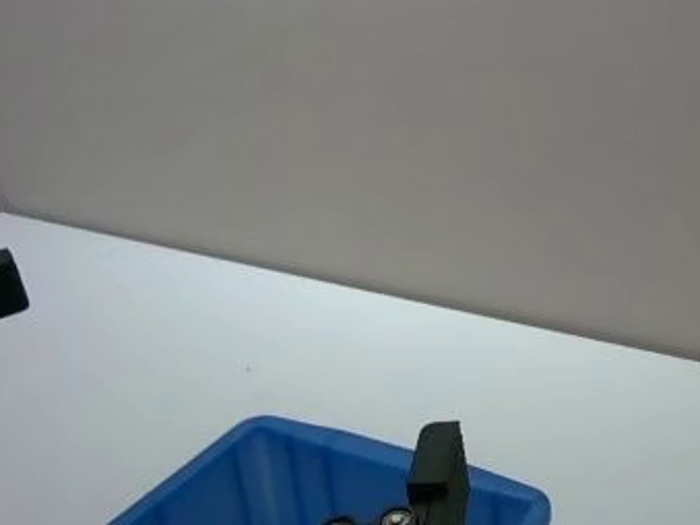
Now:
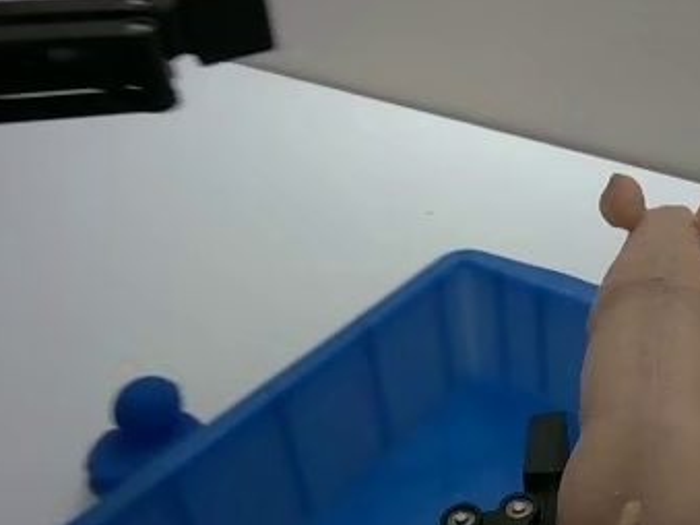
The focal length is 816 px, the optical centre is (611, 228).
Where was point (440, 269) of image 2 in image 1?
[234, 438]
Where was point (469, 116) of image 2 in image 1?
[294, 268]
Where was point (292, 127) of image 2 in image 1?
[114, 289]
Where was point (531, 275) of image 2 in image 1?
[318, 436]
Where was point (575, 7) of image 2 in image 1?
[383, 169]
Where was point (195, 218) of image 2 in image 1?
[4, 393]
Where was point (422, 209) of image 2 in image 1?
[240, 367]
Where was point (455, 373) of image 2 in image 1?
out of view
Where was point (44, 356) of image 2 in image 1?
out of view
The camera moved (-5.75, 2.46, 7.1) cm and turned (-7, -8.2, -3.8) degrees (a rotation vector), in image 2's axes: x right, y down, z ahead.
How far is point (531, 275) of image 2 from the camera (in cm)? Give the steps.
Match in image 1: (318, 436)
Lens distortion: small
With the camera's turn undone = (318, 436) rotated by (7, 8.2, 3.8) degrees = (440, 312)
Parallax in x = 440 − 531 = -91 px
Pixels from centre = 440 − 611 = -171 px
Depth = (focal length × move right − pixels from centre × move ahead) ÷ parallax = (816 × (-5.75) − (-171) × 7.1) ÷ (-91) = (-4692 − (-1214.1)) ÷ (-91) = -3477.9 ÷ (-91) = 38.2 cm
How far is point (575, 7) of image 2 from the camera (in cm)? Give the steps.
Match in image 1: (383, 169)
Lens distortion: small
With the camera's turn undone = (383, 169) rotated by (7, 8.2, 3.8) degrees = (510, 59)
Parallax in x = 510 − 575 = -65 px
Pixels from centre = 510 − 611 = -101 px
Depth = (focal length × move right − pixels from centre × move ahead) ÷ parallax = (816 × (-5.75) − (-101) × 7.1) ÷ (-65) = (-4692 − (-717.1)) ÷ (-65) = -3974.9 ÷ (-65) = 61.2 cm
